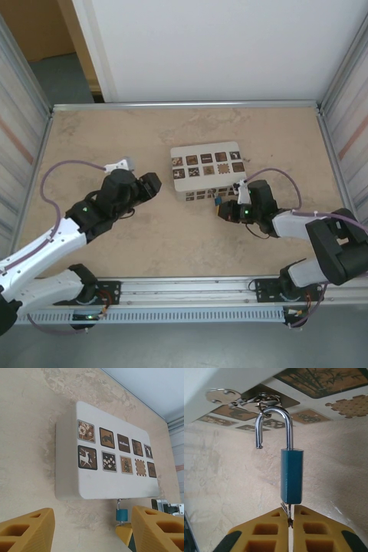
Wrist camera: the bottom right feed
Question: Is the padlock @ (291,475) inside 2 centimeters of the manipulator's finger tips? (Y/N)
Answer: N

